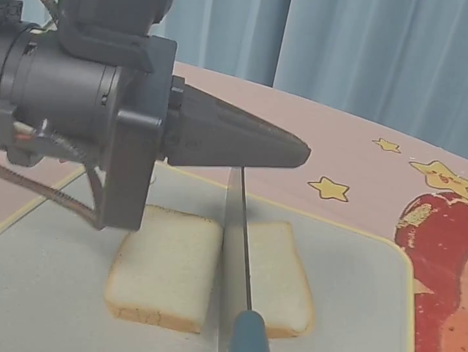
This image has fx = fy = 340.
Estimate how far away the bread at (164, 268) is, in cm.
18.2
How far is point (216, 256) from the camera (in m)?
0.19
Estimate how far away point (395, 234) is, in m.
0.25
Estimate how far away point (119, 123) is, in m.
0.10
